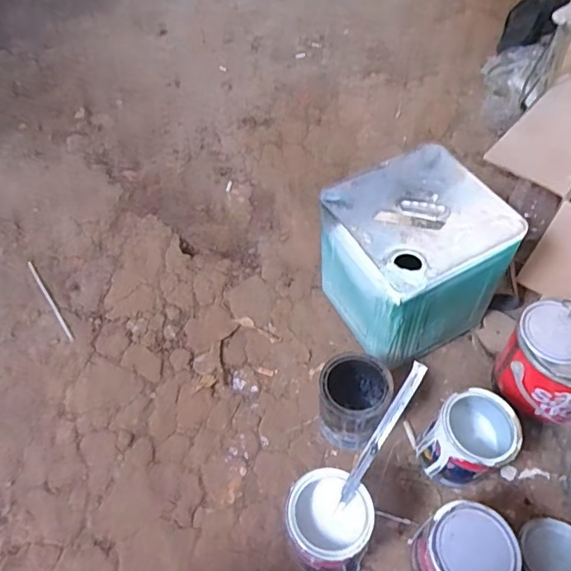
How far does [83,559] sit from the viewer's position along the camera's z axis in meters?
0.728

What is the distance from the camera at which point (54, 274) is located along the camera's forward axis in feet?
3.541

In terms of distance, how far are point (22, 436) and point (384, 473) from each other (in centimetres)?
63.1

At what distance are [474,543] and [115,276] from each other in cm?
84.3

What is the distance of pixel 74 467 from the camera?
82.1 cm

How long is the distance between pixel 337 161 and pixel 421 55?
20.99 inches

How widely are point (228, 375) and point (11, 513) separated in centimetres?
41.1

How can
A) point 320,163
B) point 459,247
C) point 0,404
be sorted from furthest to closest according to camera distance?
1. point 320,163
2. point 0,404
3. point 459,247

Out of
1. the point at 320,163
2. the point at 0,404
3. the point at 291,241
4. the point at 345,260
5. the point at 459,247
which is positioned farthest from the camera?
the point at 320,163

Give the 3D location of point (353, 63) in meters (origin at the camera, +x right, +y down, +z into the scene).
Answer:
(0.204, -0.665, 1.451)

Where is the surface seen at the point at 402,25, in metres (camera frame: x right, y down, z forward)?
(0.378, -0.841, 1.566)

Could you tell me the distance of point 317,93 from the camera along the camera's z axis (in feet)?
4.470

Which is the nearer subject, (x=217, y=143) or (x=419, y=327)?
(x=419, y=327)

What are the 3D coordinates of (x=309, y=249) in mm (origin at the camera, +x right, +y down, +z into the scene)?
(53, -78, 1046)

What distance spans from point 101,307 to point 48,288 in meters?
0.137

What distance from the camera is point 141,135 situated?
134.6 centimetres

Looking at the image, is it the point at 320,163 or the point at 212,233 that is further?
the point at 320,163

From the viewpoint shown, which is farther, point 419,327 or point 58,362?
point 58,362

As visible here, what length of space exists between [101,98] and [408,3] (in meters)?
1.064

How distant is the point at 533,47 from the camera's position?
1.381m

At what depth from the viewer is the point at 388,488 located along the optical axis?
0.752 m

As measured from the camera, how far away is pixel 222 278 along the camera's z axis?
1.012 metres

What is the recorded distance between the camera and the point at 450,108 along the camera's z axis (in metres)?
1.270
